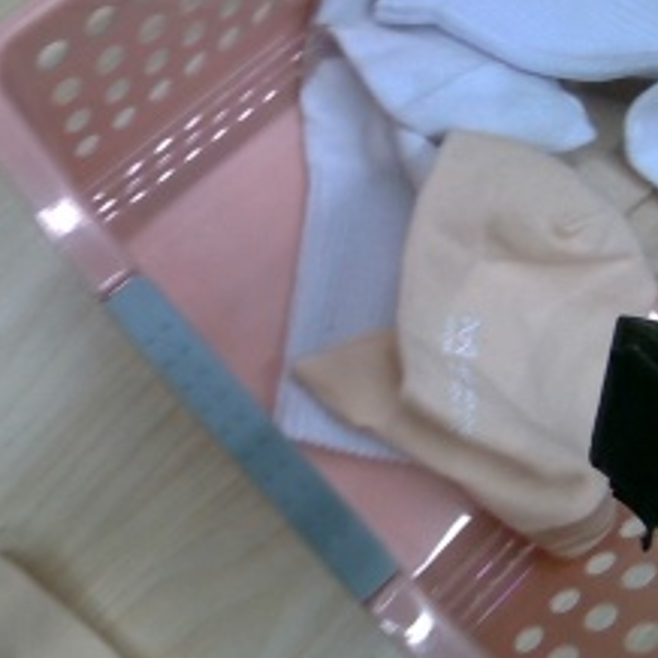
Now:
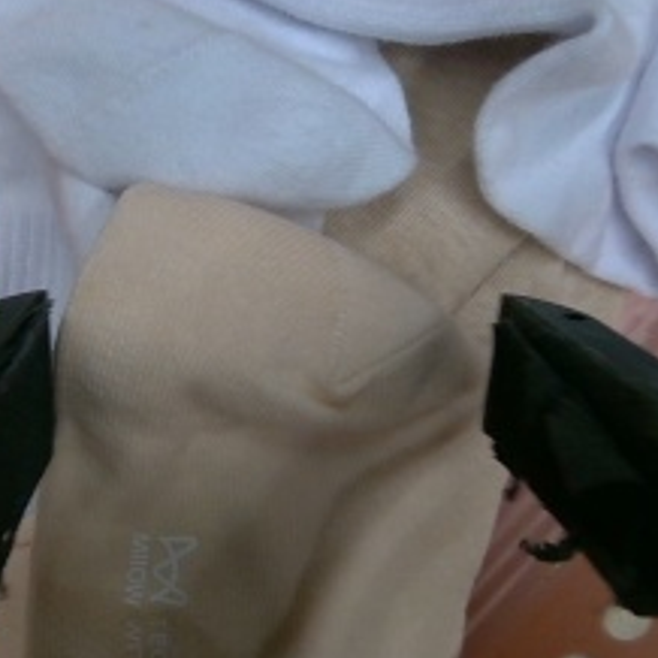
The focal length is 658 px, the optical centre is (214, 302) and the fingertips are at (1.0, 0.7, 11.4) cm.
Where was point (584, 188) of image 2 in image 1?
out of view
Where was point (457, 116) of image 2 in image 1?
[607, 124]
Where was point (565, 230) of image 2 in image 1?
out of view
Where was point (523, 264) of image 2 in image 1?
[650, 208]
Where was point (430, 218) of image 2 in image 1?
[597, 175]
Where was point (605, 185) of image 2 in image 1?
out of view
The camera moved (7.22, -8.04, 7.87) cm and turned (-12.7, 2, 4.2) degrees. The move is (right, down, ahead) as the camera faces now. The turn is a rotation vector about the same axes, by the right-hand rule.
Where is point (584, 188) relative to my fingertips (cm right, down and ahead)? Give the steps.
In image 1: out of view, so can't triangulate
Depth by eye ≈ 12.5 cm
Right of the camera = (x - centre x) * depth / focal length = (584 - 214) * 12.5 / 658 = 7.0 cm
Down from the camera = (y - centre y) * depth / focal length = (188 - 302) * 12.5 / 658 = -2.2 cm
From the fingertips = (right, down, depth) - fingertips = (7.0, -2.2, 12.5) - (1.0, 0.7, 11.4) = (6.0, -2.9, 1.1) cm
Between the fingers? no
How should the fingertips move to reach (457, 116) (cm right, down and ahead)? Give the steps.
In image 1: (607, 124)
Lens distortion: small
With the camera's turn undone = (607, 124) rotated by (12.7, -2, -4.2) degrees = (591, -71)
Disparity in y = -71 - 116 = -187 px
Pixels from centre = -71 - 302 = -373 px
Depth = (focal length * move down - pixels from centre * move ahead) / disparity = (658 * (-8.04) - (-373) * 7.87) / (-187) = (-5290.32 - (-2935.51)) / (-187) = -2354.81 / (-187) = 12.6 cm
Right of the camera = (x - centre x) * depth / focal length = (457 - 214) * 12.6 / 658 = 4.7 cm
Down from the camera = (y - centre y) * depth / focal length = (116 - 302) * 12.6 / 658 = -3.6 cm
From the fingertips = (right, down, depth) - fingertips = (4.7, -3.6, 12.6) - (1.0, 0.7, 11.4) = (3.7, -4.3, 1.2) cm
Between the fingers? no
